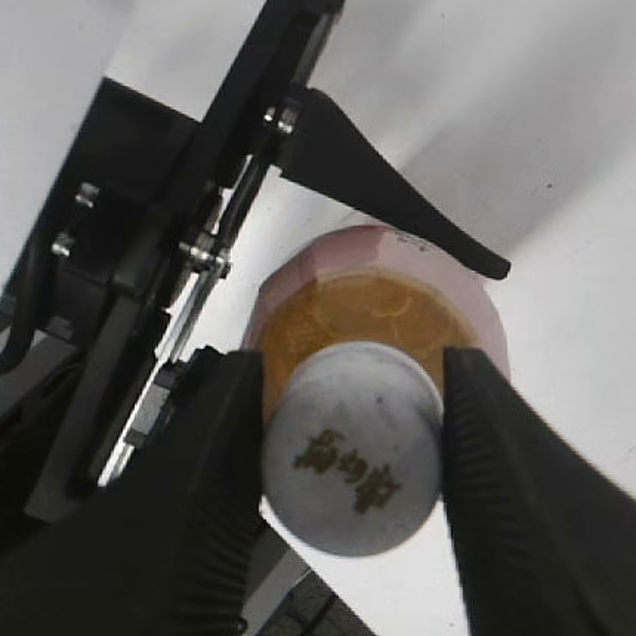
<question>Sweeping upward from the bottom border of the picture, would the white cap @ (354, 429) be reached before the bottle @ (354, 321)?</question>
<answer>Yes.</answer>
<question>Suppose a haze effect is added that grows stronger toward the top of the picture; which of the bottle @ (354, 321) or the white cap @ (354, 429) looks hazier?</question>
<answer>The bottle.</answer>
